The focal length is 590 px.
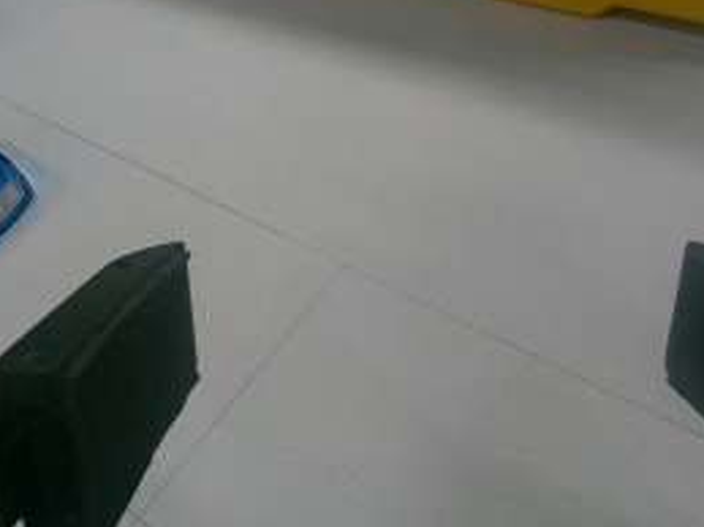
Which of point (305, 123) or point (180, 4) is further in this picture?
point (180, 4)

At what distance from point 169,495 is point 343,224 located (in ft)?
0.322

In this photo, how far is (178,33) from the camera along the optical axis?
11.58 inches

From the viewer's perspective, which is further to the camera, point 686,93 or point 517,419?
point 686,93

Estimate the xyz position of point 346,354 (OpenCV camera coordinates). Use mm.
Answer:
(-1, 27, 173)

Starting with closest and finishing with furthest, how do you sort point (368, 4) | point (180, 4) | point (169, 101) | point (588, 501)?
point (588, 501) < point (169, 101) < point (368, 4) < point (180, 4)

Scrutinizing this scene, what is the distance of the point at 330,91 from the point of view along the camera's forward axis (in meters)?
0.248

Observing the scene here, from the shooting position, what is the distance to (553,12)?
0.257 metres

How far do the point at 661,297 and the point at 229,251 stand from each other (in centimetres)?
13.7

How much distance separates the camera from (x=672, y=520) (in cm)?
13.5

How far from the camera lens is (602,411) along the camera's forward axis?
152mm

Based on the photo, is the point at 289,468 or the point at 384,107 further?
the point at 384,107

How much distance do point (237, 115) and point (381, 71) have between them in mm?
64

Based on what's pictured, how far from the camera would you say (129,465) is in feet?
0.250

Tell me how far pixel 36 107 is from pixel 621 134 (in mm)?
253

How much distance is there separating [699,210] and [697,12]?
0.307 ft

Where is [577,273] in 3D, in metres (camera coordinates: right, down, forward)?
(0.069, 0.003, 0.177)

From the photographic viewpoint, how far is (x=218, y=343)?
0.600ft

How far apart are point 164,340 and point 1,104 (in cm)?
25.4

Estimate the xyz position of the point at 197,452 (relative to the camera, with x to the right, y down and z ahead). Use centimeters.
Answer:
(-4.2, 5.1, 16.3)

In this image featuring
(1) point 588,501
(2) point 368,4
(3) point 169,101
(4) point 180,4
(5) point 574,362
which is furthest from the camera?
(4) point 180,4

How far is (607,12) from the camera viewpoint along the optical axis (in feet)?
0.823

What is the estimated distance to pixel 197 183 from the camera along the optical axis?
0.227 meters
